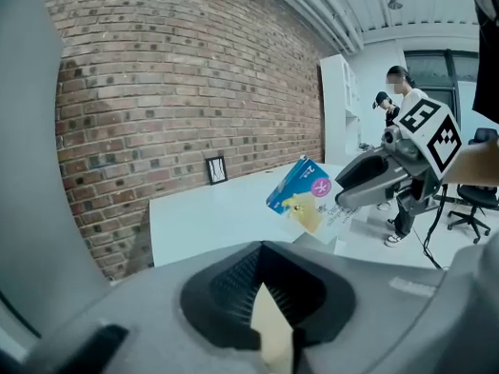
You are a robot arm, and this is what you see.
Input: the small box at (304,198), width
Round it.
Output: Just about 9 cm.
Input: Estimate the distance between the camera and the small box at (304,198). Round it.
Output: Looks like 19 cm.
